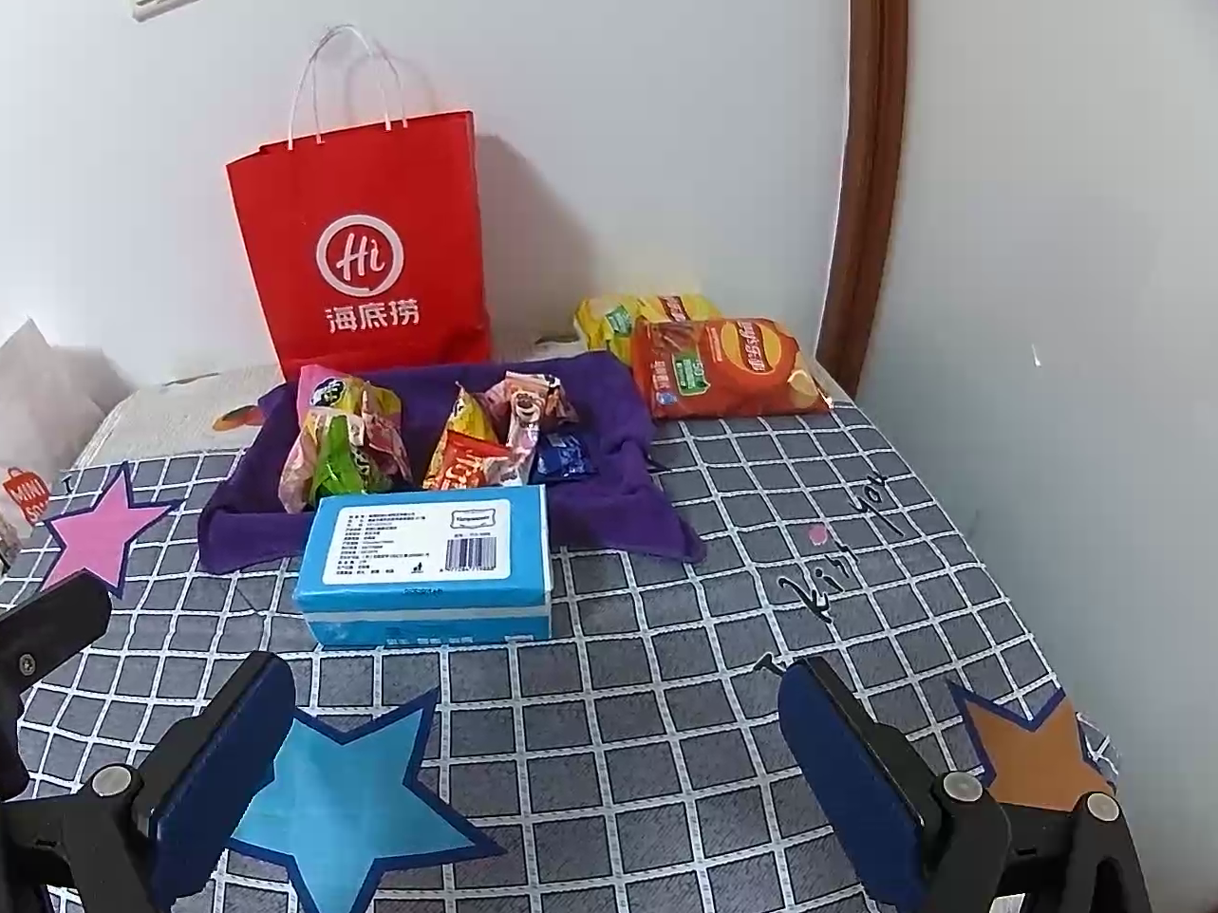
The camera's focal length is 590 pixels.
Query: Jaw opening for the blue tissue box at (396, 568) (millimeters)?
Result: 99
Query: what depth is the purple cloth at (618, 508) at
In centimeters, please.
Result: 40.6
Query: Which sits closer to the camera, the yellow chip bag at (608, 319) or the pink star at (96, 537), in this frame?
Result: pink star
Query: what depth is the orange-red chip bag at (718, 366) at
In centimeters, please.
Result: 52.3
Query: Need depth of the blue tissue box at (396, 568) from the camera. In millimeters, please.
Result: 338
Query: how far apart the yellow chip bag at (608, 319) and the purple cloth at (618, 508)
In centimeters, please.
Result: 26.5
